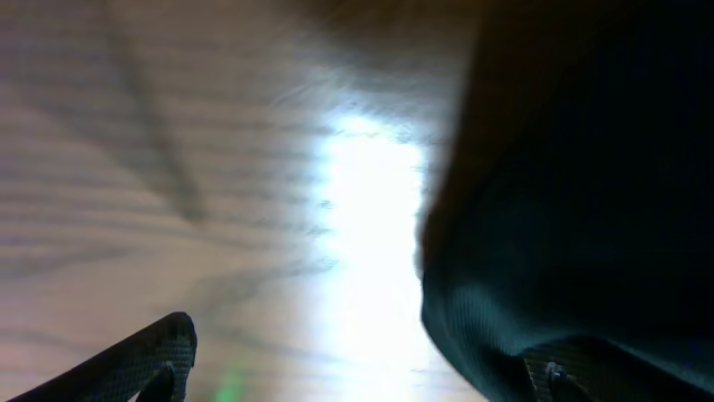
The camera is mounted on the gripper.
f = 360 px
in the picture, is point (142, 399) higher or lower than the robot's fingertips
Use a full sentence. Point (142, 399) is lower in the picture.
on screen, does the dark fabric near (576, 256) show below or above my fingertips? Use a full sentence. In the image, the dark fabric near (576, 256) is above the fingertips.
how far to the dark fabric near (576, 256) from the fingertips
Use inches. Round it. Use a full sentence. The separation between the fingertips and the dark fabric measures 3 in.
